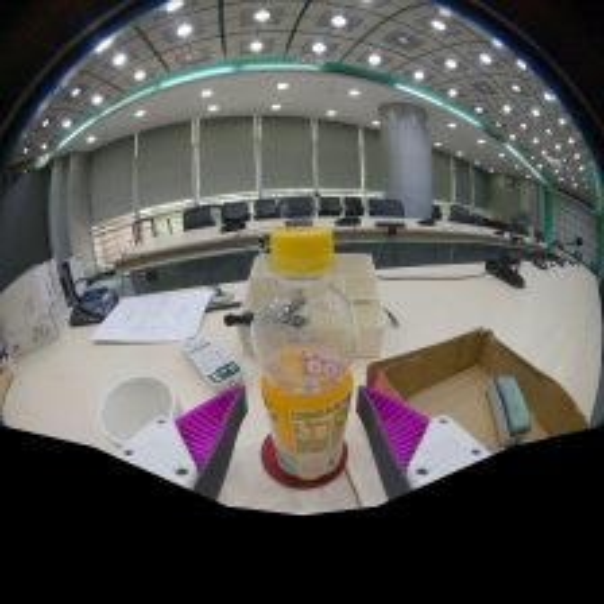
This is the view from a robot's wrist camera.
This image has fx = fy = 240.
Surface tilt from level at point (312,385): 89°
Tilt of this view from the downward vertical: 65°
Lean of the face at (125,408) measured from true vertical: 4°
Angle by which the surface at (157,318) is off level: 2°
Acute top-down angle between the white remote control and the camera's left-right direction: 43°
